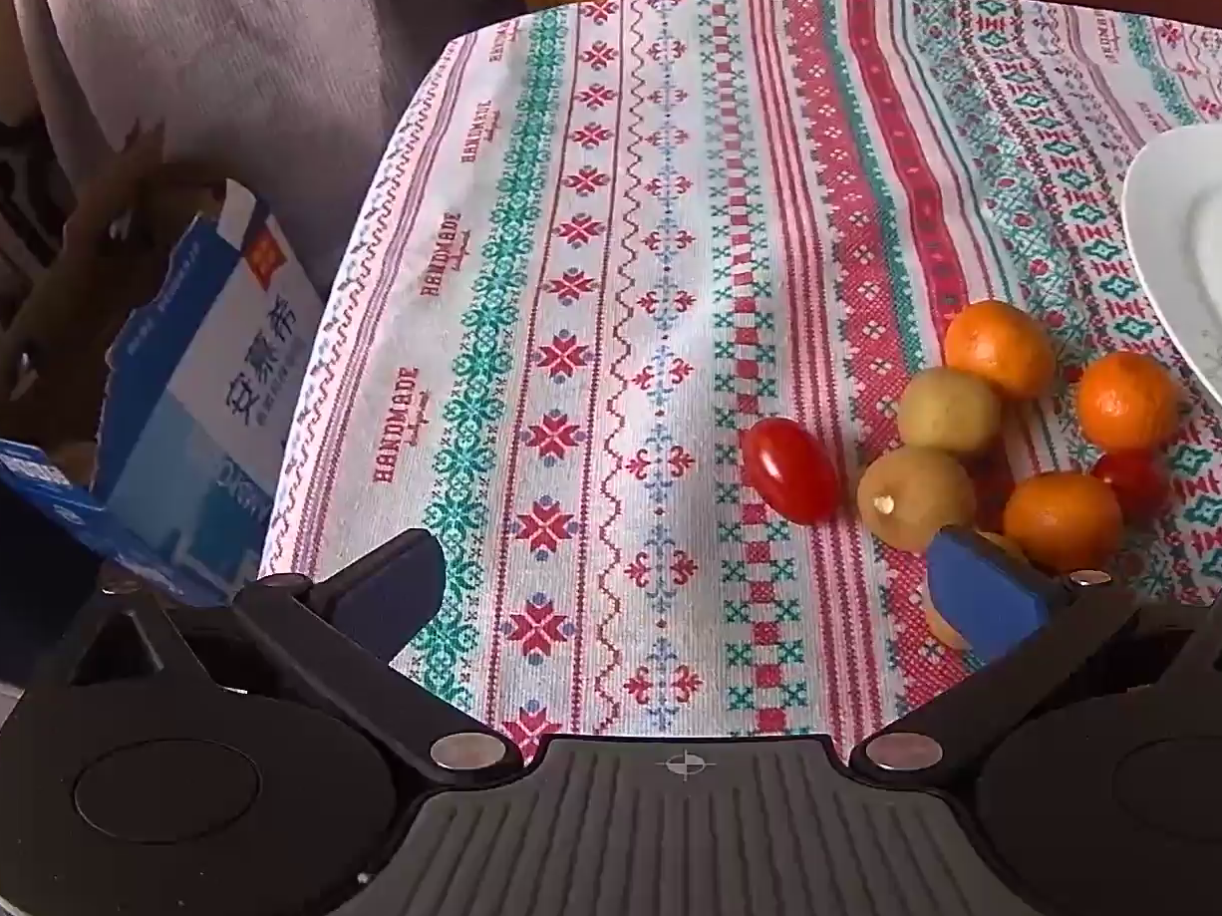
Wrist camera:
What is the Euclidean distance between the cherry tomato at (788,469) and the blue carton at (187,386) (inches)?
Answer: approx 14.6 inches
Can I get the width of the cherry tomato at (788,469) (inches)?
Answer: Around 0.8 inches across.
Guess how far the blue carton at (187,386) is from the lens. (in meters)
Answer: The depth is 0.370 meters.
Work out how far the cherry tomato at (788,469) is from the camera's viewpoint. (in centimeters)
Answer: I'd estimate 18.7 centimeters.
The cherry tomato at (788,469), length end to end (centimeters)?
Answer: My estimate is 3.2 centimeters.
